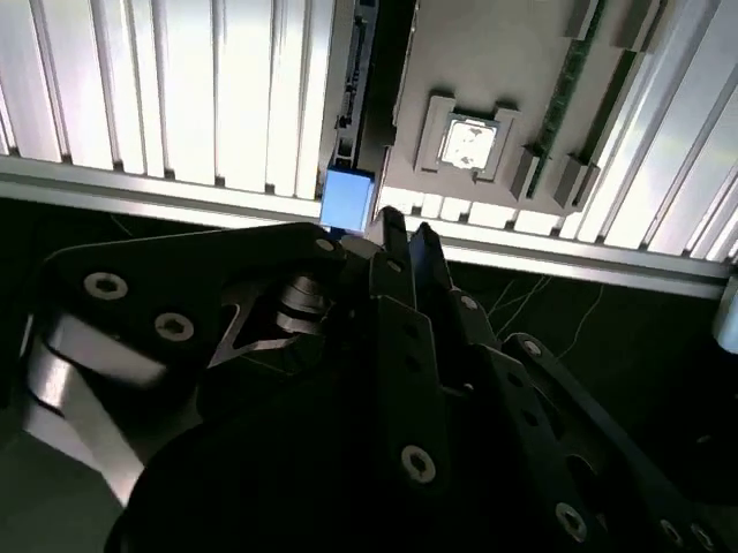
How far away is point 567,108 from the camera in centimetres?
29.7

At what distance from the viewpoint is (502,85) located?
1.036ft

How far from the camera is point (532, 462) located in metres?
0.074

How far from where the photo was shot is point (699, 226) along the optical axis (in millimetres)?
379

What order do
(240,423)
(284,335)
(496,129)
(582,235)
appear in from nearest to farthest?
(240,423), (284,335), (496,129), (582,235)

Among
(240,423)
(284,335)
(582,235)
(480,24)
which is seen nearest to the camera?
(240,423)

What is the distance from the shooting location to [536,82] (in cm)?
31.5

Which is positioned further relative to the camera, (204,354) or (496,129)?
(496,129)

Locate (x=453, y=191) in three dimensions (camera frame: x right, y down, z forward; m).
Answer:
(0.067, -0.065, 0.357)

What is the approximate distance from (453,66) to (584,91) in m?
0.094

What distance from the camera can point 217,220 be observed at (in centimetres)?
38.0

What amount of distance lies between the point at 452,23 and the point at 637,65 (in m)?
0.124

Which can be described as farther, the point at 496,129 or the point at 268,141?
the point at 268,141

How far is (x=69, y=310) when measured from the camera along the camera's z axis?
2.62 inches

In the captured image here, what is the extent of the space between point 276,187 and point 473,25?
18.4 cm

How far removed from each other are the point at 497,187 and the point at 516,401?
288 mm

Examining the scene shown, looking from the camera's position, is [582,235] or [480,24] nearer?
[480,24]

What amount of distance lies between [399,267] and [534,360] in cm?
4.2

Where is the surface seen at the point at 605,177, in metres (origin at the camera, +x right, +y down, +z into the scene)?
(0.188, -0.076, 0.357)

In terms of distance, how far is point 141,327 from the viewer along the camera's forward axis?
0.068 metres

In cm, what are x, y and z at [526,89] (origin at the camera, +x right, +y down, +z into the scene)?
(11.1, -13.0, 31.7)

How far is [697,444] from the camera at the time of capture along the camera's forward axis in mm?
1785

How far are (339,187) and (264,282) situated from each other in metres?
0.105
